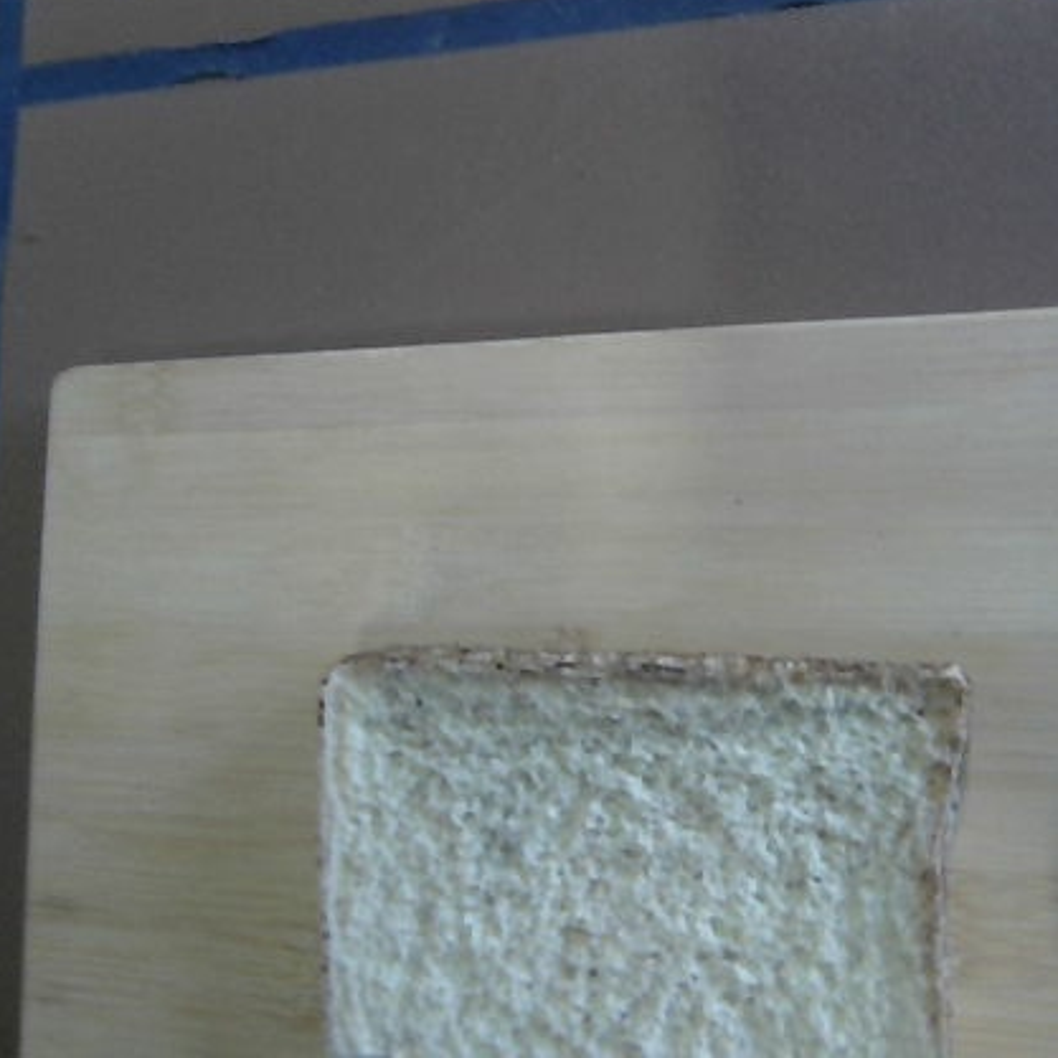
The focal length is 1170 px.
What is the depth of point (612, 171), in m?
0.23
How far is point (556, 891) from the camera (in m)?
0.20
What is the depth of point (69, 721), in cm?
24.7
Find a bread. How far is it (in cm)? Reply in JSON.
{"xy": [594, 853], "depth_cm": 20.0}
